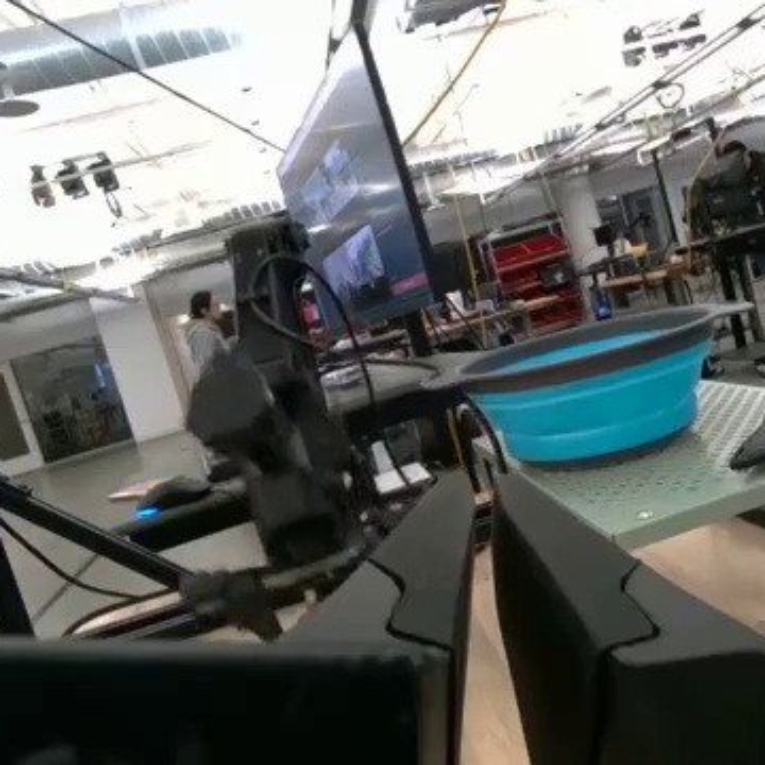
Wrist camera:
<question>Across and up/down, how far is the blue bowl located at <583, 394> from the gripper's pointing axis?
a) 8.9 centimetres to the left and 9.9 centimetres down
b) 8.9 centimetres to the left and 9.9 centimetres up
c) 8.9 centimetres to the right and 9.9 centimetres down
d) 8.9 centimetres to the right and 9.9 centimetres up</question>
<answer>c</answer>
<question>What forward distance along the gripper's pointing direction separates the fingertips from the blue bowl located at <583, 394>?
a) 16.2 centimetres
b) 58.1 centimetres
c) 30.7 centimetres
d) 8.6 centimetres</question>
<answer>c</answer>
